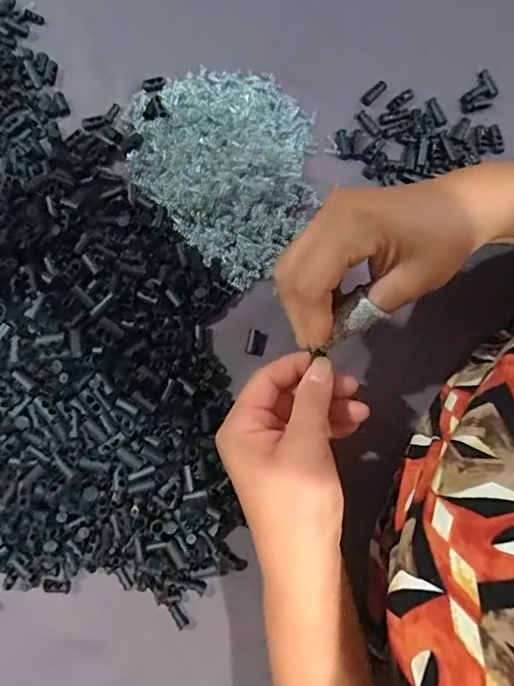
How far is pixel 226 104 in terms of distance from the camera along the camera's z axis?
38.9 cm

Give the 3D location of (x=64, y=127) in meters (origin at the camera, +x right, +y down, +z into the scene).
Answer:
(-0.159, -0.179, 0.394)

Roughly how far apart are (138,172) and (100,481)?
24.1cm

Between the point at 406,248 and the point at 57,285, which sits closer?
the point at 406,248

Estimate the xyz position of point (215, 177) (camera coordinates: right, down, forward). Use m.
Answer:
(-0.031, -0.124, 0.358)

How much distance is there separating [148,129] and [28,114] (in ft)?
0.329

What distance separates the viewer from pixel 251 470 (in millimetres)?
256

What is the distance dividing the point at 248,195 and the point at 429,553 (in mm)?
269

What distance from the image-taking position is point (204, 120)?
378 millimetres

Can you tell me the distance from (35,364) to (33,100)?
23.9 cm

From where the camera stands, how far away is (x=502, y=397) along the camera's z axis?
0.268 m

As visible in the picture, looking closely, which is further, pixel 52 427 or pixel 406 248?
pixel 52 427

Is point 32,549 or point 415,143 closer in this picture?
point 32,549

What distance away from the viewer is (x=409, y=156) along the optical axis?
1.317 feet

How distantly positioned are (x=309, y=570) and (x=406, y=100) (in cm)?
38.5

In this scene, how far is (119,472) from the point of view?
304mm

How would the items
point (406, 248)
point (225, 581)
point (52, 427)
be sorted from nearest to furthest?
point (406, 248) → point (52, 427) → point (225, 581)

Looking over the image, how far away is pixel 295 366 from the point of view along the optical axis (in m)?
0.295

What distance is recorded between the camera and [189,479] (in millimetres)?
325

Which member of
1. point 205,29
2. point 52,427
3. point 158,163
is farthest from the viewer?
point 205,29

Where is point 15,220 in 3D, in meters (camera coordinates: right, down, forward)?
(-0.165, -0.084, 0.325)

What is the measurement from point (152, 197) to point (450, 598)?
325 mm

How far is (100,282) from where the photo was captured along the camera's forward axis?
33.0cm
